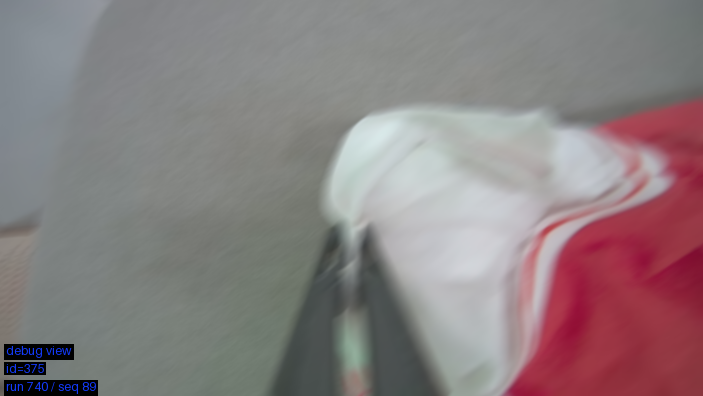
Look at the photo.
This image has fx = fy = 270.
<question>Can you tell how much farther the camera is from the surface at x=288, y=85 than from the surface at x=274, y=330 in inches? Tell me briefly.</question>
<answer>Estimated 1.3 inches.</answer>
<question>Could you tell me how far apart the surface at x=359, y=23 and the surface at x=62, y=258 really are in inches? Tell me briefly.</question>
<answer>Looks like 11.2 inches.</answer>
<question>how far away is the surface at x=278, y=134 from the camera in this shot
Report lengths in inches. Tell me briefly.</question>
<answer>Somewhere near 8.0 inches.</answer>
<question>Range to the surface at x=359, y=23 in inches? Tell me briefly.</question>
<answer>8.3 inches.</answer>
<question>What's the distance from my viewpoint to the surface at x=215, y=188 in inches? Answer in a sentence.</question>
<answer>I'd say 7.7 inches.</answer>
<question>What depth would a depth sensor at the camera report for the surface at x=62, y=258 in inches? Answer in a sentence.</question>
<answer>The camera is 7.4 inches from the surface at x=62, y=258.</answer>
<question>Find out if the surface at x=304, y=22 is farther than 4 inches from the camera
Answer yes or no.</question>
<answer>Yes</answer>
